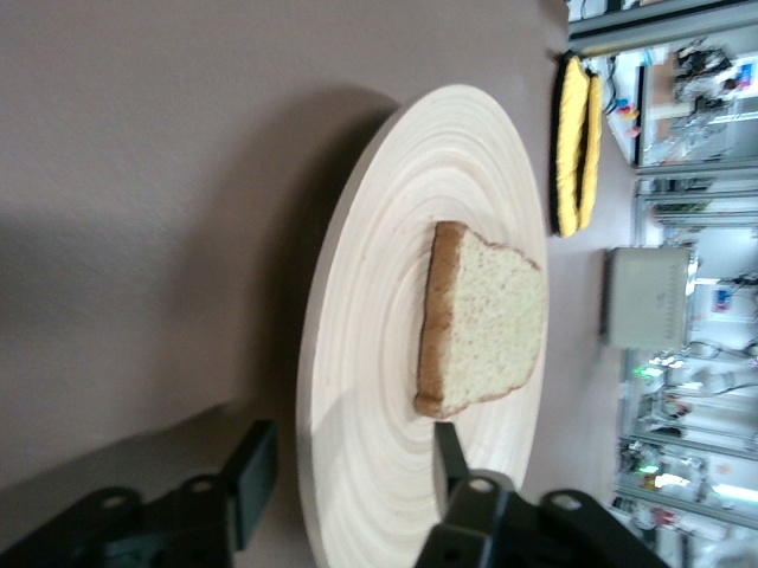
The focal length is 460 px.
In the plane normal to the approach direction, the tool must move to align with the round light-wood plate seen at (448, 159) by 5 centimetres to the right and 13 centimetres up.
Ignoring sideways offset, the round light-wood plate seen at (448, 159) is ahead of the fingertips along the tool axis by 12 centimetres.
